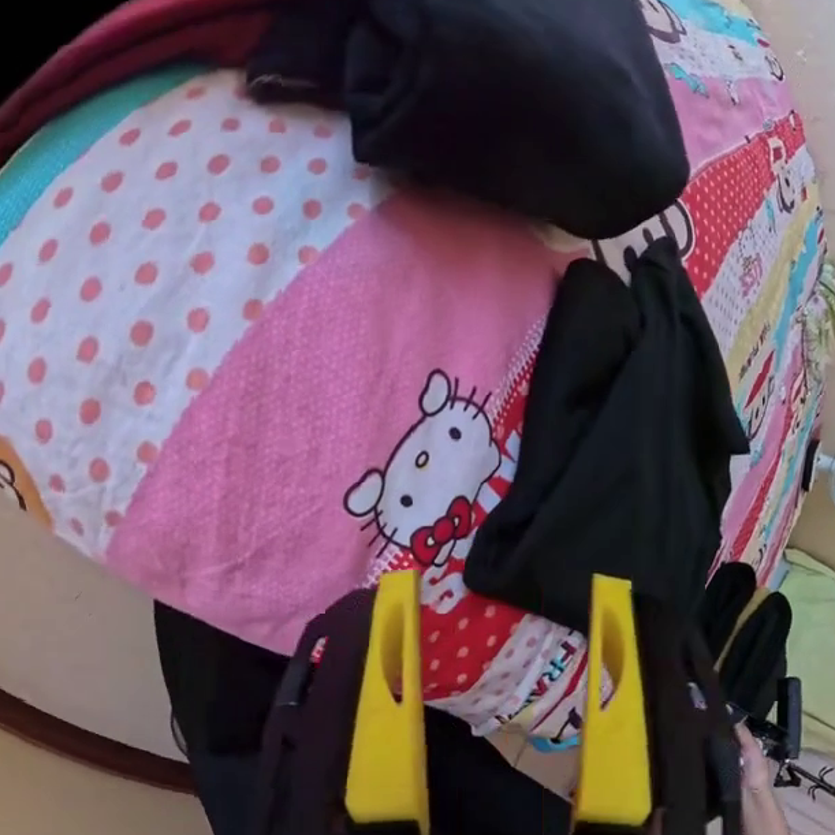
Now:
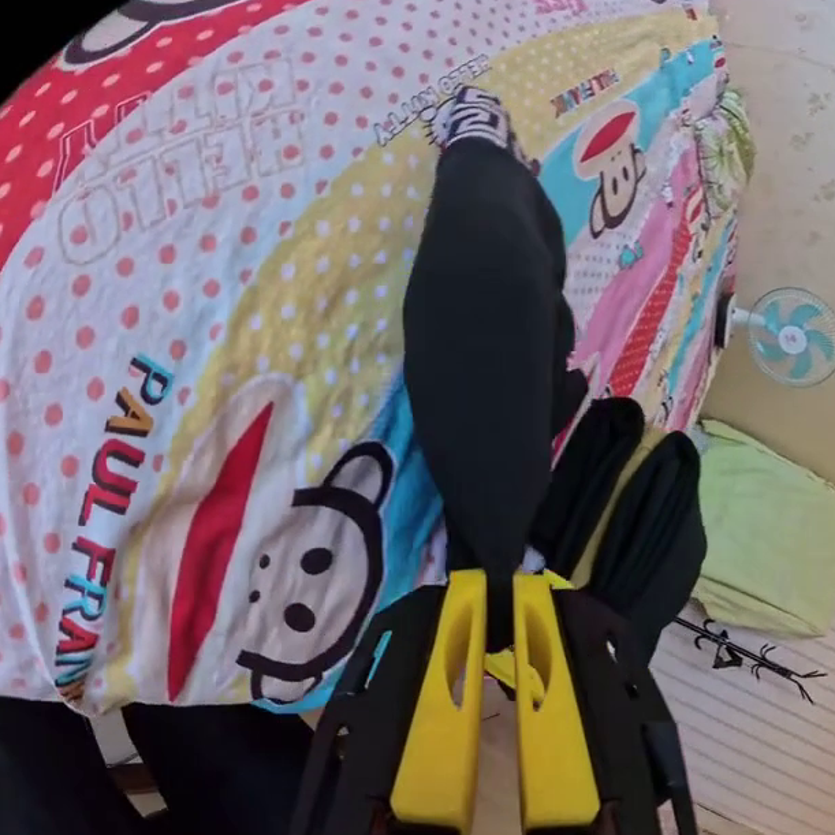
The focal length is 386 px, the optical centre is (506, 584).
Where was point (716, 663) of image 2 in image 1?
[776, 782]
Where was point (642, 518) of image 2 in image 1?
[750, 656]
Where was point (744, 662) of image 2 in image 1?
[802, 782]
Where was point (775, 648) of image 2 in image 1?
[833, 770]
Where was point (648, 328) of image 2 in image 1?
[759, 502]
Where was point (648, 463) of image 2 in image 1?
[756, 618]
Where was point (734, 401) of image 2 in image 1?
[815, 537]
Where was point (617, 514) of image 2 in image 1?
[732, 652]
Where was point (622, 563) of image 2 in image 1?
[733, 687]
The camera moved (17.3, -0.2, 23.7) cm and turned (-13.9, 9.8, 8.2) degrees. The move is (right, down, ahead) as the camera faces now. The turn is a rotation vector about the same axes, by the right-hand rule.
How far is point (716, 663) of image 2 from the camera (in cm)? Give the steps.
In image 1: (776, 782)
Lens distortion: too large to triangulate
Depth ≈ 223.1 cm
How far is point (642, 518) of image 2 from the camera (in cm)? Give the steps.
In image 1: (750, 656)
Lens distortion: too large to triangulate
Depth ≈ 50.3 cm
